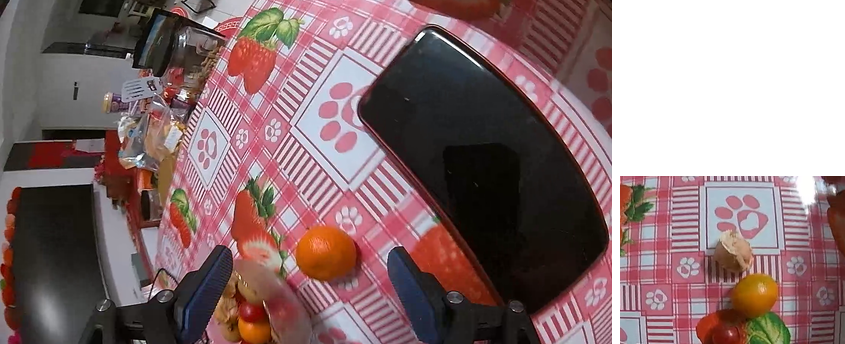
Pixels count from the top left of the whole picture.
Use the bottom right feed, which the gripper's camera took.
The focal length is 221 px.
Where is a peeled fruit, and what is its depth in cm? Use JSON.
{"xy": [733, 257], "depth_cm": 16.3}
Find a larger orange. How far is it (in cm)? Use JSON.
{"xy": [754, 295], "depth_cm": 16.3}
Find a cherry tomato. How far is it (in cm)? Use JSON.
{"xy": [726, 338], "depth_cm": 17.3}
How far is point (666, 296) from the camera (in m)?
0.191
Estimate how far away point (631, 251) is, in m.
0.192
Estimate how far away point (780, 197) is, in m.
0.190
